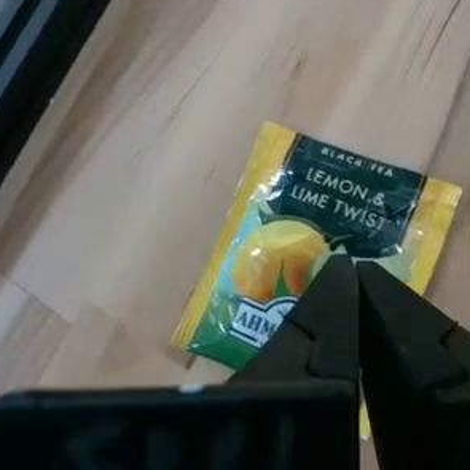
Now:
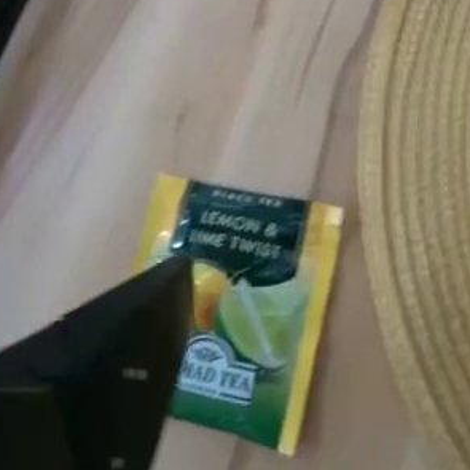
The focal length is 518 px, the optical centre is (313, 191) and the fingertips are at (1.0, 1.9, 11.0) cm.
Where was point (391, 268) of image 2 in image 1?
out of view
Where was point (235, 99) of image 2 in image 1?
[358, 54]
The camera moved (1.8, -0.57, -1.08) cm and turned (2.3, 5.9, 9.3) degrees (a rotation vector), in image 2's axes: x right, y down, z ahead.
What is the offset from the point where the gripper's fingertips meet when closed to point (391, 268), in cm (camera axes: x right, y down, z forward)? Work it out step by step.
Match in image 1: out of view, so can't triangulate
Depth ≈ 16.1 cm
Right of the camera = (x - centre x) · depth / focal length = (391 - 313) · 16.1 / 518 = 2.4 cm
Down from the camera = (y - centre y) · depth / focal length = (268 - 191) · 16.1 / 518 = 2.4 cm
Offset = (right, down, depth) - fingertips = (2.4, 2.4, 16.1) - (1.0, 1.9, 11.0) = (1.4, 0.5, 5.1) cm
Would closing now pinch that exact spot? no
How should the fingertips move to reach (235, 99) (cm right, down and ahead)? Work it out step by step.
Match in image 1: (358, 54)
Lens distortion: small
With the camera's turn undone = (358, 54) rotated by (-2.3, -5.9, -9.3) degrees = (284, 75)
Disparity in x = 284 - 235 = 49 px
Pixels from centre = 284 - 313 = -29 px
Depth = (focal length · move right - pixels from centre · move ahead) / disparity = (518 · 1.8 - (-29) · (-1.08)) / 49 = (932.4 - 31.32) / 49 = 901.08 / 49 = 18.4 cm
Right of the camera = (x - centre x) · depth / focal length = (235 - 313) · 18.4 / 518 = -2.8 cm
Down from the camera = (y - centre y) · depth / focal length = (99 - 191) · 18.4 / 518 = -3.3 cm
Offset = (right, down, depth) - fingertips = (-2.8, -3.3, 18.4) - (1.0, 1.9, 11.0) = (-3.8, -5.2, 7.4) cm
Would closing now pinch that exact spot? no
